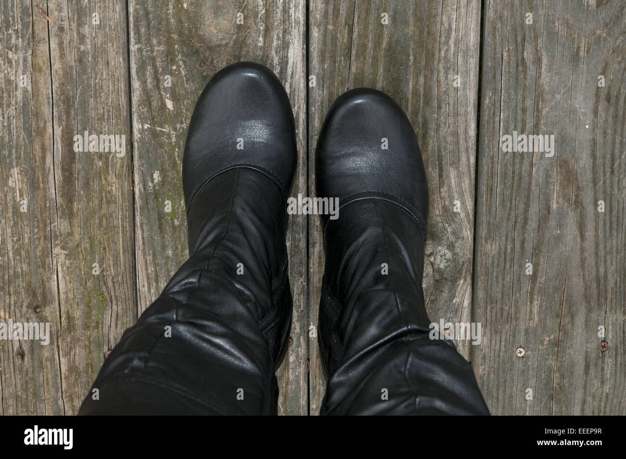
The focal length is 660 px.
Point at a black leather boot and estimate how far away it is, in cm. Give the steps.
Location: (220, 270)
Edge pixels: (183, 413), (268, 70)
Span in the image = √((268 - 183)² + (413 - 70)²) = 353 px
Actual span ≈ 27.0 cm
Depth = focal length · actual span / span in the image = 660 · 27.0 / 353 = 50.5 cm
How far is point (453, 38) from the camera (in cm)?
59.5
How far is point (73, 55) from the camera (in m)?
0.604
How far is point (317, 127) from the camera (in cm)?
61.8
